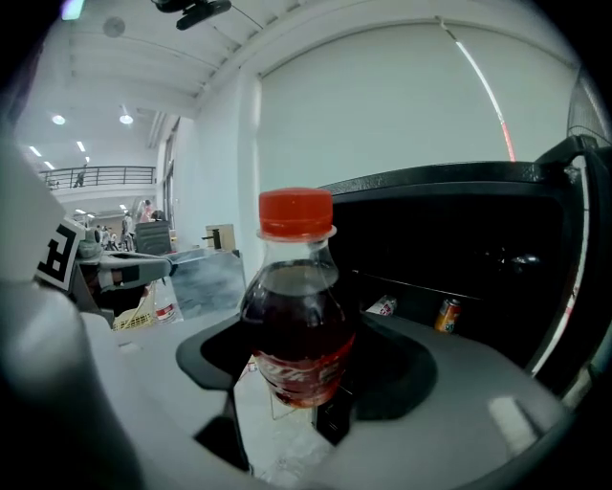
(1) please estimate depth for the surface at x=225, y=170
Answer in cm. Just the number.
Solution: 105.1
(2) please estimate depth for the surface at x=329, y=182
Answer in cm. Just the number.
Solution: 82.5
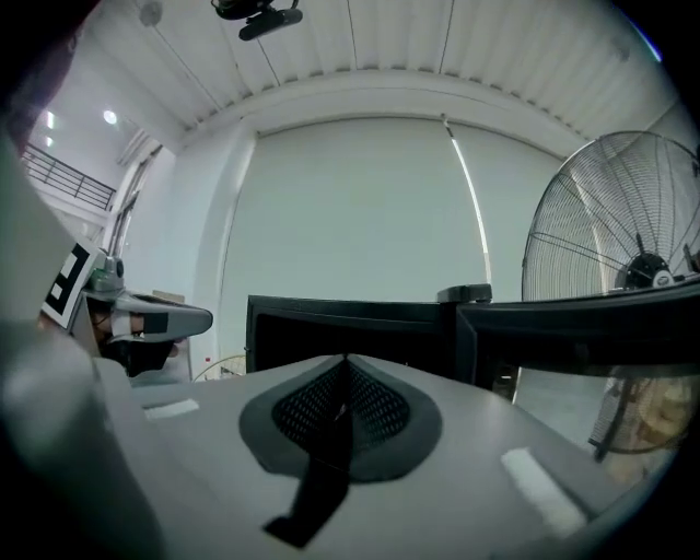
(3) please estimate depth for the surface at x=362, y=261
Answer in cm. Just the number.
Solution: 87.6
(4) please estimate depth for the surface at x=343, y=260
Answer in cm. Just the number.
Solution: 89.4
